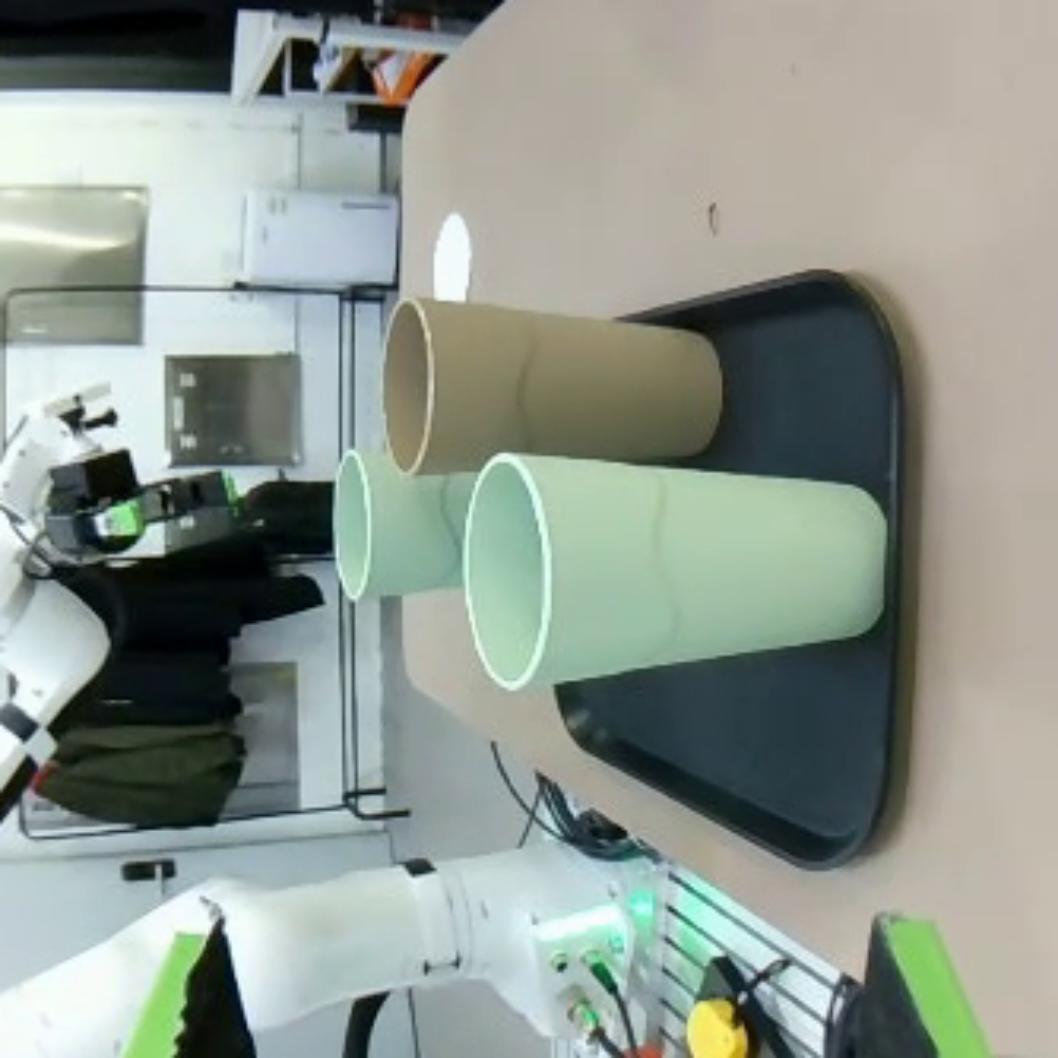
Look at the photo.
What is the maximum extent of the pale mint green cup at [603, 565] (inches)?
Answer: 6.7
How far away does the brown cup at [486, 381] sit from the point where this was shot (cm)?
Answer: 50.8
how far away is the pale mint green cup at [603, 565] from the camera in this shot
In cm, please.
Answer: 39.2
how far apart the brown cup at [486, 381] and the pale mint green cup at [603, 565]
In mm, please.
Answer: 153
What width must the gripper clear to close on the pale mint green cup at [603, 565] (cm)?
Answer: 7.2
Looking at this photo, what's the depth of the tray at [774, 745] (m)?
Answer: 0.544
